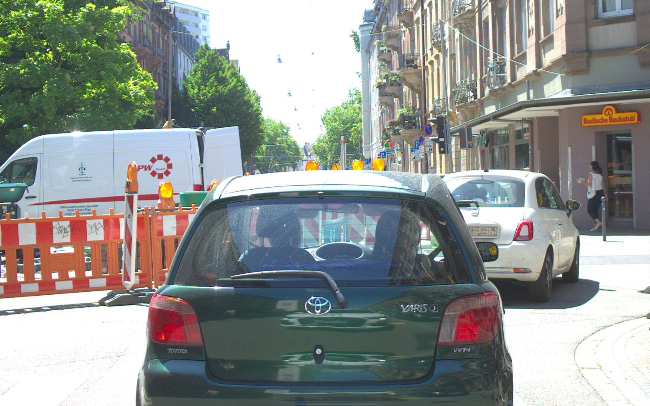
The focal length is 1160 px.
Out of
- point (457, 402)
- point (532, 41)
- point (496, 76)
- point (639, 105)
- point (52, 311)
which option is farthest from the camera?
point (496, 76)

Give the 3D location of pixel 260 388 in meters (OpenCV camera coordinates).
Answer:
(-0.25, 0.75, 4.63)

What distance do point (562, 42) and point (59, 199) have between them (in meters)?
14.0

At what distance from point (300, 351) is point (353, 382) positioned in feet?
0.79

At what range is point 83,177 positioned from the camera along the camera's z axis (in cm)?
2505

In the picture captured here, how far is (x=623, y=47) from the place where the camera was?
28024 millimetres

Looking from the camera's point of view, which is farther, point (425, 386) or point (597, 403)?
point (597, 403)

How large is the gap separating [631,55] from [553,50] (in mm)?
4411

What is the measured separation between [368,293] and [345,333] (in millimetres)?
340

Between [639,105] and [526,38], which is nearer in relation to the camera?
[639,105]

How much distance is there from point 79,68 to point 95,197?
1464 centimetres

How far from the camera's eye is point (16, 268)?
20008 millimetres

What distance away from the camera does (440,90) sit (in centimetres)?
6323

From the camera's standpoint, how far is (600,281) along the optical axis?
51.4ft

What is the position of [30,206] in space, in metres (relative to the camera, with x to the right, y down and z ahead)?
(-5.41, 0.14, 21.48)

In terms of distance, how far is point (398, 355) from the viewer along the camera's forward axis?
4524mm

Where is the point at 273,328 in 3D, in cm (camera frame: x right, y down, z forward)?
(-19, 50, 453)

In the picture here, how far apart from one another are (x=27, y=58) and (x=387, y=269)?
34.0 meters

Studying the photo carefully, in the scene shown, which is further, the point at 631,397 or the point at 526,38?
the point at 526,38

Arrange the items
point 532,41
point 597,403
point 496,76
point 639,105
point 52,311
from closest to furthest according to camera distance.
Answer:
point 597,403
point 52,311
point 639,105
point 532,41
point 496,76

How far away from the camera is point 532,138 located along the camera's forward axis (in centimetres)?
3507

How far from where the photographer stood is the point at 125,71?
3433cm

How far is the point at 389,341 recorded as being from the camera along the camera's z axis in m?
4.59
